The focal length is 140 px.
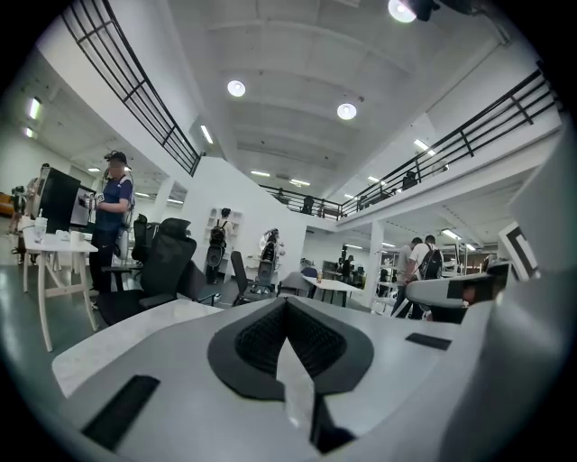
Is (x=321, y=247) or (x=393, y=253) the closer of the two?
(x=393, y=253)

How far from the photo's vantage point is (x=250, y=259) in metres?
3.211

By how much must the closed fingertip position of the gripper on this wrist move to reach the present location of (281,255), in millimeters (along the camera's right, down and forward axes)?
(-158, 569, 3382)

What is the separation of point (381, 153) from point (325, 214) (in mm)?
3290

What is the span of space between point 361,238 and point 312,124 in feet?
15.723

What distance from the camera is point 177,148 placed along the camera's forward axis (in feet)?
9.624

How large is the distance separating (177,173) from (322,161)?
5782 mm

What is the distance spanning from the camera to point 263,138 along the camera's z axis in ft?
17.263

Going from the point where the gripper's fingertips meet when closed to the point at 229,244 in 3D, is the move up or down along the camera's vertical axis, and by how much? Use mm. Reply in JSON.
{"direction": "down", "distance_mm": 257}

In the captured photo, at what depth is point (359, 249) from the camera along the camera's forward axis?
518.2cm

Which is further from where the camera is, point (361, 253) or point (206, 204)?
point (361, 253)

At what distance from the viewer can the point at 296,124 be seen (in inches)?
171.47

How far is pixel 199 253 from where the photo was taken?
3.013 m

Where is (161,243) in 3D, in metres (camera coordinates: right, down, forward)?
(-1.004, 0.090, 0.857)

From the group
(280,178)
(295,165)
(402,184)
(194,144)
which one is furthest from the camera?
(280,178)

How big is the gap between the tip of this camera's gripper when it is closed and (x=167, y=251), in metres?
1.189

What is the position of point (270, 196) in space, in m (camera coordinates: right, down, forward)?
(-0.493, -1.007, 3.743)

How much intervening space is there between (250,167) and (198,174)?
422.7 cm

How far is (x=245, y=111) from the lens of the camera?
13.281 feet

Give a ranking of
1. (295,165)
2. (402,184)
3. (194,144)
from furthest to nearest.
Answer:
(295,165) > (194,144) > (402,184)

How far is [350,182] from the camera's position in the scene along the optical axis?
607.8cm

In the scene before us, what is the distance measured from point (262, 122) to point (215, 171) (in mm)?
2916

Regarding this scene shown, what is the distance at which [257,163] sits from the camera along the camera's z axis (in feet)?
22.610

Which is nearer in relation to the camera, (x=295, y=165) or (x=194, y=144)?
(x=194, y=144)

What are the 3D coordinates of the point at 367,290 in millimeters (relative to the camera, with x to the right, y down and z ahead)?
(1980, 1445, 2940)

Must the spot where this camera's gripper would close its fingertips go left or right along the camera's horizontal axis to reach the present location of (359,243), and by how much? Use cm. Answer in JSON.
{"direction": "right", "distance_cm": 294.3}

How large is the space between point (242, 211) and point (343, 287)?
9.783 feet
